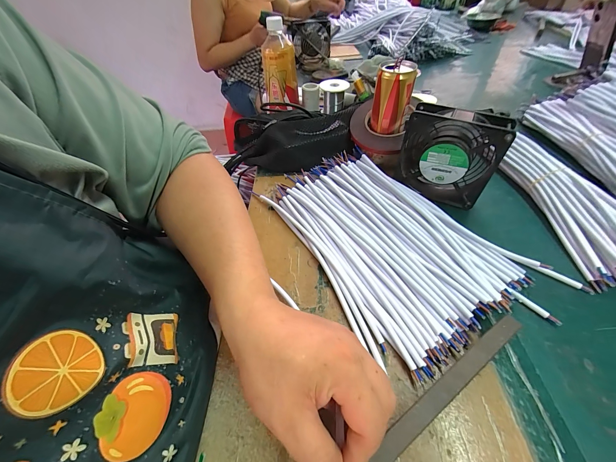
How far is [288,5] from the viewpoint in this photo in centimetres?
113.2

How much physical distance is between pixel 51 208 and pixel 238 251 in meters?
0.122

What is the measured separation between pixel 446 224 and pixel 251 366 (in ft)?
0.943

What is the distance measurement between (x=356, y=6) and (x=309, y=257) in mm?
1364

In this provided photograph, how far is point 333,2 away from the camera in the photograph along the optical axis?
1.053 meters

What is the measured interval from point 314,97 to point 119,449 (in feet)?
2.022

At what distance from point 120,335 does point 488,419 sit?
0.972 ft

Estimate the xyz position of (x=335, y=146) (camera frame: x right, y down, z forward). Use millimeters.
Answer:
(47, -145, 444)

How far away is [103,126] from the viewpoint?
205 mm

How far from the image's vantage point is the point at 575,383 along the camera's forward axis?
23.0 centimetres

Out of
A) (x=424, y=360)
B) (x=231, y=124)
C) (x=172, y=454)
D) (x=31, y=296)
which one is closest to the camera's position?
(x=31, y=296)

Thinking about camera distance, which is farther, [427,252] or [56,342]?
[427,252]

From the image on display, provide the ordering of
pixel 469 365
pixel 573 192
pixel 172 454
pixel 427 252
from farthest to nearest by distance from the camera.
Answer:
pixel 573 192 > pixel 427 252 > pixel 469 365 > pixel 172 454

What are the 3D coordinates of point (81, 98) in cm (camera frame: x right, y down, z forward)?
(-16.7, -9.8, 19.1)

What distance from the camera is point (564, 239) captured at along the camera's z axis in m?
0.329

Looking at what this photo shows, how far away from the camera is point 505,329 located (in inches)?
9.11

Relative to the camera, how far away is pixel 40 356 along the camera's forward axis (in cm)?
14.4

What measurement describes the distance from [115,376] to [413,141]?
0.432 meters

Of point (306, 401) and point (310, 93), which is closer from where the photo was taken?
point (306, 401)

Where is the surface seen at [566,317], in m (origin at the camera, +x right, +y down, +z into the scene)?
(0.267, 0.089, 0.268)

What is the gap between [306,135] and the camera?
45.2 centimetres

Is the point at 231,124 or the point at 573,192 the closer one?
the point at 573,192

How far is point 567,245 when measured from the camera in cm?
32.5
